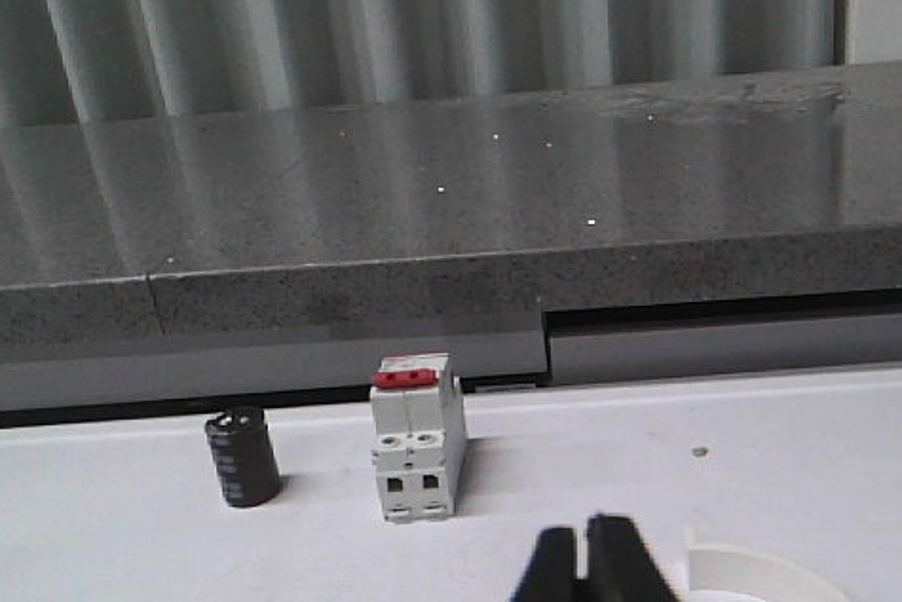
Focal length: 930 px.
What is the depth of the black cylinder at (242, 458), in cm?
48.8
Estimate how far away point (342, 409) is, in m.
0.594
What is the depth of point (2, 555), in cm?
47.6
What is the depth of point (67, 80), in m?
1.086
